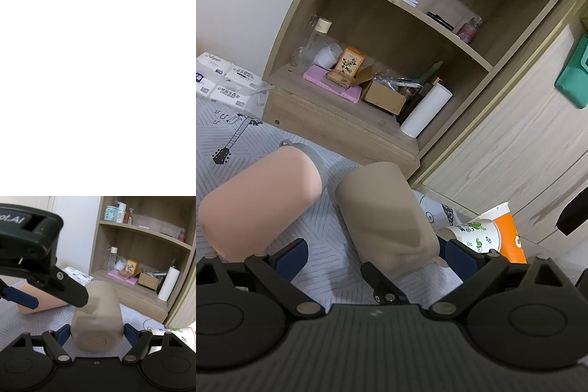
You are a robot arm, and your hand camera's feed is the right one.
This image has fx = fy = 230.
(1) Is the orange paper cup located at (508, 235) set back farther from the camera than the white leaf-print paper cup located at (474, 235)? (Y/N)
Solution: Y
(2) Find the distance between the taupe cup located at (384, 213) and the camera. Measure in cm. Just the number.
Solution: 20.1
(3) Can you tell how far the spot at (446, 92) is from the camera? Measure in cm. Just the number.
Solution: 57.2
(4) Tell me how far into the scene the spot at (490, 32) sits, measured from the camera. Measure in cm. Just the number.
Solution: 50.9
